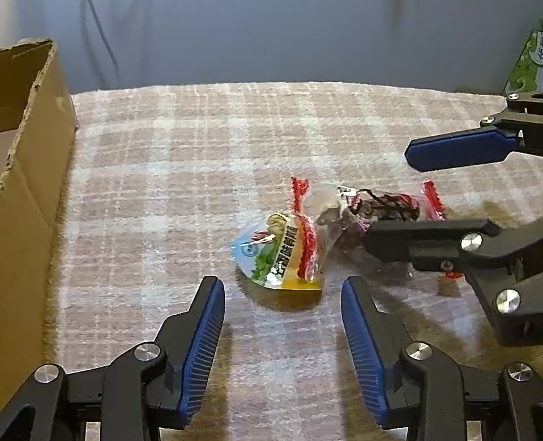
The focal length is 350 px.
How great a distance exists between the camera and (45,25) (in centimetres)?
48.4

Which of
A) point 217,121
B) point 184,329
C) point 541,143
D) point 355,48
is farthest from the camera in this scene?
point 355,48

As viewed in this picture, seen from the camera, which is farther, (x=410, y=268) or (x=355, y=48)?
(x=355, y=48)

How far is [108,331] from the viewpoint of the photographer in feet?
0.44

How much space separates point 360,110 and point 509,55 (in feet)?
2.63

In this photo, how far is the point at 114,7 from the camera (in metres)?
0.50

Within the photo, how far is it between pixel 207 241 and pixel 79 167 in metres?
0.10

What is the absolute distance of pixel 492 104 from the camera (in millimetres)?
283

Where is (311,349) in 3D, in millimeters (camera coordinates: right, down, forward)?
(17, 55, 141)

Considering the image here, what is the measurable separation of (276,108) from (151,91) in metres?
0.09

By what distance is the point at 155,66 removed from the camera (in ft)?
2.04

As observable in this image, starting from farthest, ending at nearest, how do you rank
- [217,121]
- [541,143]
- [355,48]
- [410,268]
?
[355,48], [217,121], [410,268], [541,143]

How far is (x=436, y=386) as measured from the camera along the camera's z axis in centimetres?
6.4

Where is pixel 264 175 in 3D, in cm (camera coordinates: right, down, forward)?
(-0.4, -2.6, 19.6)

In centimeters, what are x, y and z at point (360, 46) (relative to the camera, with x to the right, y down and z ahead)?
(18.7, -36.6, 65.5)

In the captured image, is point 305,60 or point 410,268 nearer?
point 410,268

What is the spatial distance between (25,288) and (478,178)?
27.2 centimetres

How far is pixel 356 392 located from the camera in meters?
0.13

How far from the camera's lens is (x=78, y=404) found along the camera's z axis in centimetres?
6.5

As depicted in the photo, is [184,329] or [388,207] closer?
[184,329]

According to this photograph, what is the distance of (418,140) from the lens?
165mm

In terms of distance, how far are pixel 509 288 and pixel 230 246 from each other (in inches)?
4.82

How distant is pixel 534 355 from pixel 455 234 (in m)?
0.11
